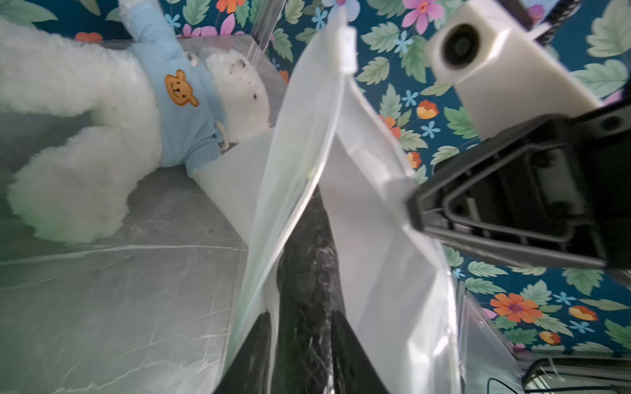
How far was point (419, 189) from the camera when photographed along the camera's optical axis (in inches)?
3.58

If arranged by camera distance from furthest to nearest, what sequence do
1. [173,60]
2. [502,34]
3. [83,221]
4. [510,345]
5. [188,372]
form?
[510,345], [173,60], [188,372], [83,221], [502,34]

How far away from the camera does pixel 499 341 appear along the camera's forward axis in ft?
1.86

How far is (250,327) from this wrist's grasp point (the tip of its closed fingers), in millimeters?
23

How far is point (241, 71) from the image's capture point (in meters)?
0.28

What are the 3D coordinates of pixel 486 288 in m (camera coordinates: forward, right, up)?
(0.553, 0.458, -0.213)

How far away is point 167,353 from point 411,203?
0.871 ft

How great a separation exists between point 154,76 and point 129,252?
0.575 feet

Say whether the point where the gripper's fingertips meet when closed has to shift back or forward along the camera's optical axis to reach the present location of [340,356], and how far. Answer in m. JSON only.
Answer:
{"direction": "back", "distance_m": 0.024}

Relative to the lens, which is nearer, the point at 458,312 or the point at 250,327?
the point at 250,327

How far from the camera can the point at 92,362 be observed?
0.19 metres

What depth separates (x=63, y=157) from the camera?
175mm

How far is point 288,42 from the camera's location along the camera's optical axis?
0.53m

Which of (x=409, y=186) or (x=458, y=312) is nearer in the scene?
(x=409, y=186)

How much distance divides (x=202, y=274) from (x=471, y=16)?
312 millimetres

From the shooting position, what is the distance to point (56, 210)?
0.16 metres

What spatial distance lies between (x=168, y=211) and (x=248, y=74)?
191 millimetres

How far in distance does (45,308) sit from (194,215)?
14.4 centimetres

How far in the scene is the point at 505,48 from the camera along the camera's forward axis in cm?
11.1

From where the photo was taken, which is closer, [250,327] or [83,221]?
[250,327]

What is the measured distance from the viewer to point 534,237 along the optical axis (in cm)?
8.7

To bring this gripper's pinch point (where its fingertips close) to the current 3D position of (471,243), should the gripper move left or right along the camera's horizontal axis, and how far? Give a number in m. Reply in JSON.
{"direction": "right", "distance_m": 0.068}

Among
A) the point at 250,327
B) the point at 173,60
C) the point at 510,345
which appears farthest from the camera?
the point at 510,345

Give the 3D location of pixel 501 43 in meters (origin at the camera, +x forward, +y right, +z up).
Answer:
(0.111, 0.099, 0.073)

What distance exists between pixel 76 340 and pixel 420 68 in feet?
1.93

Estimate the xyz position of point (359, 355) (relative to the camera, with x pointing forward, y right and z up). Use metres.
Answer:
(0.068, 0.017, -0.046)

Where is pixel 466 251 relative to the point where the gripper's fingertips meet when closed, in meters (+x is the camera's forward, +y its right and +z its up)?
(0.002, 0.071, 0.028)
